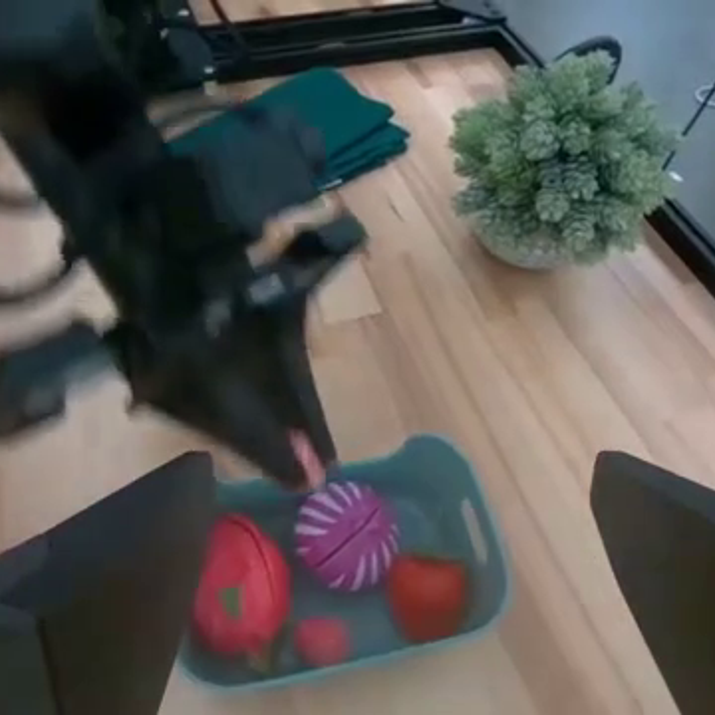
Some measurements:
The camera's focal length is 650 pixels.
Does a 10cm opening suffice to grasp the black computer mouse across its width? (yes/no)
black computer mouse not found
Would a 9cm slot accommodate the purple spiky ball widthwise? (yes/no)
yes
